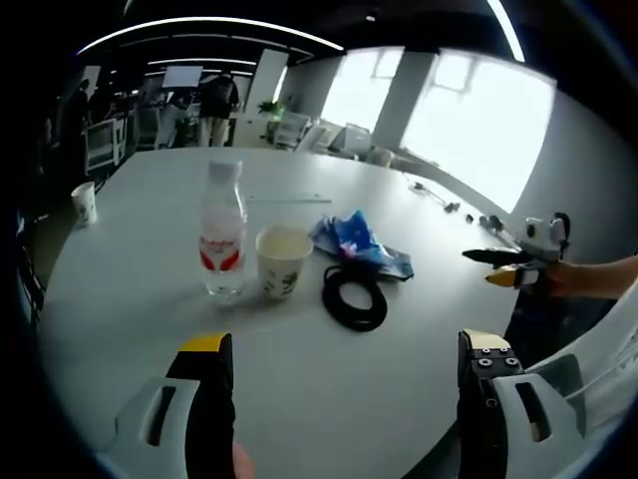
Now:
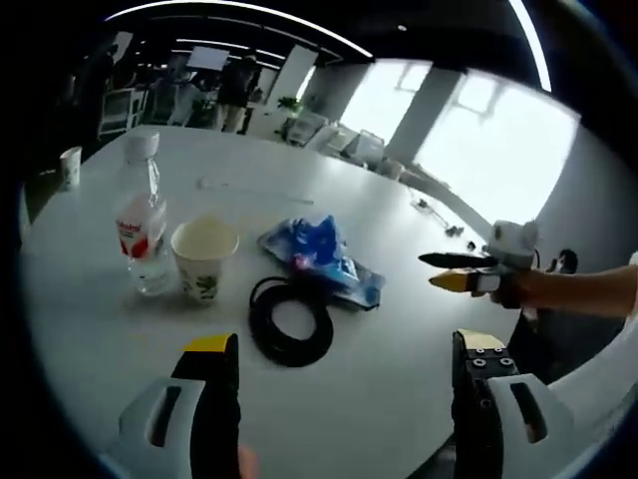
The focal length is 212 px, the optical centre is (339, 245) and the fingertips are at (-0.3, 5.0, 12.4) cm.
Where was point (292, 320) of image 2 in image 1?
[355, 297]
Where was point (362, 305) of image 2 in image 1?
[400, 277]
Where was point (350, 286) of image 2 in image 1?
[387, 264]
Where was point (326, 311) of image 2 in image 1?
[377, 286]
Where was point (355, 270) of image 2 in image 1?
[386, 252]
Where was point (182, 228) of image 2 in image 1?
[262, 236]
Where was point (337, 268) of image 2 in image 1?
[378, 251]
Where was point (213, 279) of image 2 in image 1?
[296, 275]
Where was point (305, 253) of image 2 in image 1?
[347, 244]
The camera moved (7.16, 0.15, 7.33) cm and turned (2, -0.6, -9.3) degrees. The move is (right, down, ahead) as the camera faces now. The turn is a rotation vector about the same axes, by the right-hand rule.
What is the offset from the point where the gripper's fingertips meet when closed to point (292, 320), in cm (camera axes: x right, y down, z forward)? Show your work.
Match in image 1: (355, 297)
Lens distortion: small
Without the rotation = (355, 297) rotated by (-2, 0.6, 9.3) degrees = (348, 307)
Disparity in x = 348 - 292 = 56 px
Pixels from centre = 348 - 339 = 9 px
Depth = (focal length * move right - pixels from centre * move ahead) / disparity = (212 * 7.16 - 9 * 7.33) / 56 = (1517.92 - 65.97) / 56 = 1451.95 / 56 = 25.9 cm
Right of the camera ~ -6.1 cm
Down from the camera ~ 9.8 cm
Offset = (right, down, depth) - fingertips = (-6.1, 9.8, 25.9) - (-0.3, 5.0, 12.4) = (-5.8, 4.8, 13.5) cm
If I closed now, would that point be between the fingertips? no
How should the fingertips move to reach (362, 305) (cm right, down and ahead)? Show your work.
Match in image 1: (400, 277)
Lens distortion: too large to triangulate
Depth ~ 29.8 cm
Right of the camera ~ 3.4 cm
Down from the camera ~ 8.7 cm
Offset = (right, down, depth) - fingertips = (3.4, 8.7, 29.8) - (-0.3, 5.0, 12.4) = (3.7, 3.7, 17.4) cm
If I closed now, would that point be between the fingertips? no
